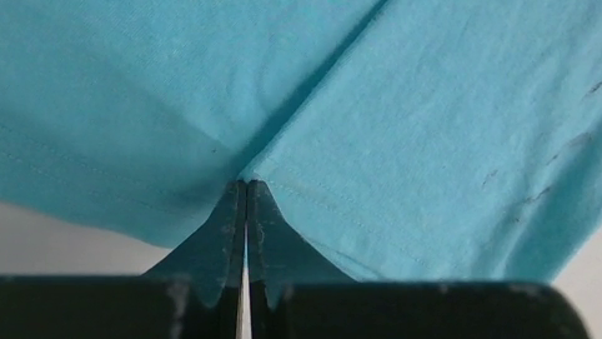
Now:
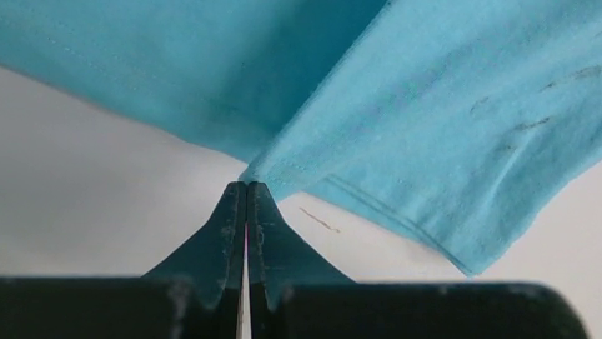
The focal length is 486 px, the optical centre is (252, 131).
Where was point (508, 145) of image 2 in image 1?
[517, 218]
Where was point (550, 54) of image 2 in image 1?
[549, 126]
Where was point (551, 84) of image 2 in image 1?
[550, 154]
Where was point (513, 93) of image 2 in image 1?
[518, 166]
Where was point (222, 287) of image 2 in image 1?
on the gripper
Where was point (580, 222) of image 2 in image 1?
[575, 282]
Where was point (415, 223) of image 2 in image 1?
hidden
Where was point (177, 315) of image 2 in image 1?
on the gripper
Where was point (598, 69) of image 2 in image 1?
[590, 136]
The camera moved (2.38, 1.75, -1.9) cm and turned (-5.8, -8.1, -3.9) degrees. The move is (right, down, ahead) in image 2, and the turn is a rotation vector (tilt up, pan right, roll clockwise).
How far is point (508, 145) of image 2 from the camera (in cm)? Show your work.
Match in image 1: (517, 218)
Lens distortion: small
Corrected for the turn = (517, 218) rotated by (5.8, 8.1, 3.9) degrees = (603, 195)
Shift in x = 603 - 508 = 95 px
Pixels from centre = 603 - 252 = 351 px
Depth = (focal length · move right - pixels from centre · move ahead) / shift = (486 · 2.38 - 351 · (-1.9)) / 95 = (1156.68 - (-666.9)) / 95 = 1823.58 / 95 = 19.2 cm
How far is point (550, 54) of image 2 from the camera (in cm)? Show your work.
Match in image 1: (549, 126)
Lens distortion: small
Corrected for the turn = (549, 126) rotated by (5.8, 8.1, 3.9) degrees = (656, 98)
Shift in x = 656 - 550 = 106 px
Pixels from centre = 656 - 252 = 404 px
Depth = (focal length · move right - pixels from centre · move ahead) / shift = (486 · 2.38 - 404 · (-1.9)) / 106 = (1156.68 - (-767.6)) / 106 = 1924.28 / 106 = 18.2 cm
